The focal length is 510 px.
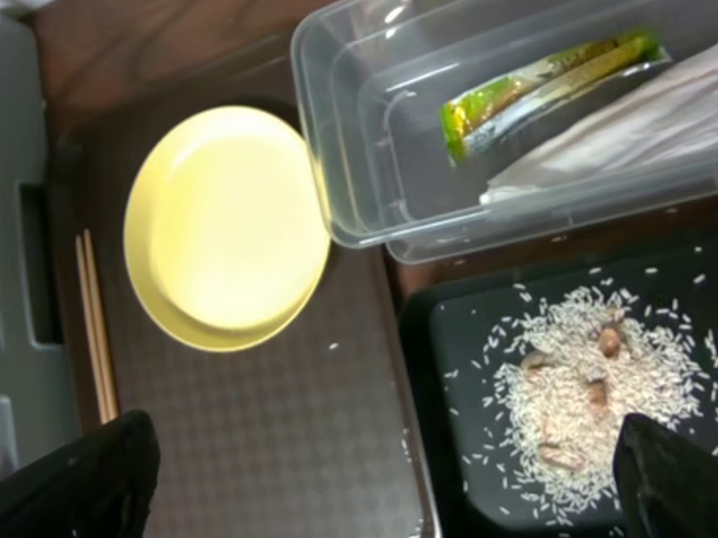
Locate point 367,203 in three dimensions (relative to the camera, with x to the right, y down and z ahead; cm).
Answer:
(0.6, -3.9, 30.6)

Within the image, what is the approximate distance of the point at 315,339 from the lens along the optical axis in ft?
1.236

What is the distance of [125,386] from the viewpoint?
1.448 ft

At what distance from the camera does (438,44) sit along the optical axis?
0.327m

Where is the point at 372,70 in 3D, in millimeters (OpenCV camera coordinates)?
(9, -128, 327)

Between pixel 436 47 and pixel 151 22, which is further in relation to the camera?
pixel 151 22

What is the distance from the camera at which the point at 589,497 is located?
0.994 ft

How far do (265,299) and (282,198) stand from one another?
77 mm

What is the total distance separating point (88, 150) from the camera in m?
0.467

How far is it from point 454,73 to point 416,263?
131 mm

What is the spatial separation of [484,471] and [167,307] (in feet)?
0.892

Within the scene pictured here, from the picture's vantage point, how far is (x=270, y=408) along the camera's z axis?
389 mm

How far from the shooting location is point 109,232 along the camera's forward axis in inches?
17.88

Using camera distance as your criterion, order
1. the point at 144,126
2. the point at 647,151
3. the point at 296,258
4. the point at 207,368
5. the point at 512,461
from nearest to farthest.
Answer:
the point at 647,151
the point at 512,461
the point at 296,258
the point at 207,368
the point at 144,126

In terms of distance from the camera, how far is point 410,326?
1.134 feet

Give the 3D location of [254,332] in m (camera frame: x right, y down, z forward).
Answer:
(-0.079, 0.049, 0.392)

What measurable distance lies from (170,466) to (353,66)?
341mm

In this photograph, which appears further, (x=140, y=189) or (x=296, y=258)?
(x=140, y=189)

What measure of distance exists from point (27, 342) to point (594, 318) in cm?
44.2

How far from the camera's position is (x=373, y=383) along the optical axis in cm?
35.8

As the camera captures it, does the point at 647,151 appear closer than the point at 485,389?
Yes

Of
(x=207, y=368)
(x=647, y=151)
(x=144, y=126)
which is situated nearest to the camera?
(x=647, y=151)

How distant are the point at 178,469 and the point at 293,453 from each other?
0.356 feet
